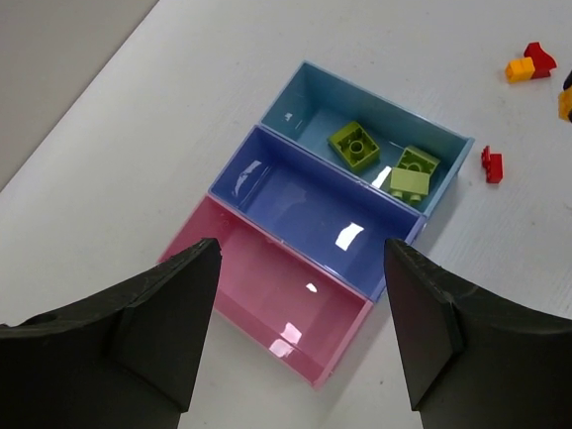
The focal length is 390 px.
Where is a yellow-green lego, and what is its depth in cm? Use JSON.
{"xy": [353, 145], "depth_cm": 37.3}
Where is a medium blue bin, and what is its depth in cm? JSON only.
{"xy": [318, 102], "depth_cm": 40.2}
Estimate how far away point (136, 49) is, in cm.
48.6
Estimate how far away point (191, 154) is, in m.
0.429
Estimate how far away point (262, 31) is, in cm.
46.1
